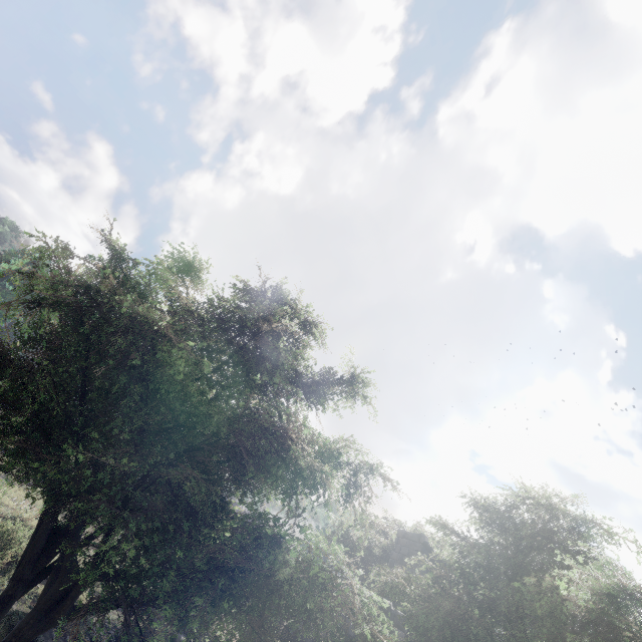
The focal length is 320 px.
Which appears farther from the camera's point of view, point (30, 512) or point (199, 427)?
point (30, 512)

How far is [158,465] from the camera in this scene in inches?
157

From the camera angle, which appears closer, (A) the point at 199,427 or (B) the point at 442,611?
(A) the point at 199,427

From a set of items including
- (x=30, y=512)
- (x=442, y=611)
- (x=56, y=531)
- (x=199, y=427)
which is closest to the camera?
(x=199, y=427)

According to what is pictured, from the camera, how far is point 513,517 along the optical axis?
306 inches

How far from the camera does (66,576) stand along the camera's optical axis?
468 centimetres

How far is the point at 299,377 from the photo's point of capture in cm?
725

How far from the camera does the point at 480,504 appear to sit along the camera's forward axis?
7.63 m

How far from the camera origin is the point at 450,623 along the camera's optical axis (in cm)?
561

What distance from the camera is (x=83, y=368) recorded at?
15.9 feet

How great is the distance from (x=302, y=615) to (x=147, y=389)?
3500mm

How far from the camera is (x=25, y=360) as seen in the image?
4.59 metres

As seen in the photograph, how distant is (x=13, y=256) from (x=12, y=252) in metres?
0.41

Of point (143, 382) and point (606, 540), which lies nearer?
point (143, 382)

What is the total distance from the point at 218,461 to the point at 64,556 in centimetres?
311

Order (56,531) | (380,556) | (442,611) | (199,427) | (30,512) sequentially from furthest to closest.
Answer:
(380,556), (30,512), (56,531), (442,611), (199,427)

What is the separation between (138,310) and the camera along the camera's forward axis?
3.79 meters

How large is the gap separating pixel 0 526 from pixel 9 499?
2881 mm

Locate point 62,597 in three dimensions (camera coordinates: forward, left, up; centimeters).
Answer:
(471, 379, -406)

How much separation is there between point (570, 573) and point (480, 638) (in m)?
3.99

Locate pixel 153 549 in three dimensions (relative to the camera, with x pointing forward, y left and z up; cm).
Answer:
(385, 200, -274)

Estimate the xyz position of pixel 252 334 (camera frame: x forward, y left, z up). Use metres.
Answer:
(6.01, 1.29, -0.25)

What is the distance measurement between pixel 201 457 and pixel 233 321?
7.74 feet
